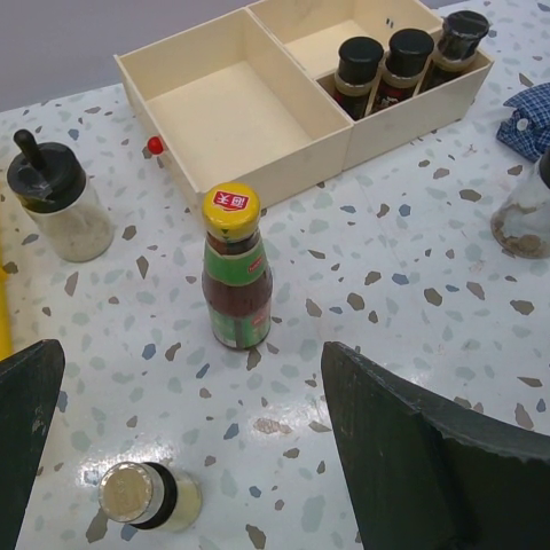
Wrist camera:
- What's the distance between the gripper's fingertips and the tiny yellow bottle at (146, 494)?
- 11.0 cm
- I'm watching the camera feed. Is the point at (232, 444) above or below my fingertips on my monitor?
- below
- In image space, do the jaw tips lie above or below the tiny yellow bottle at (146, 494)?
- above
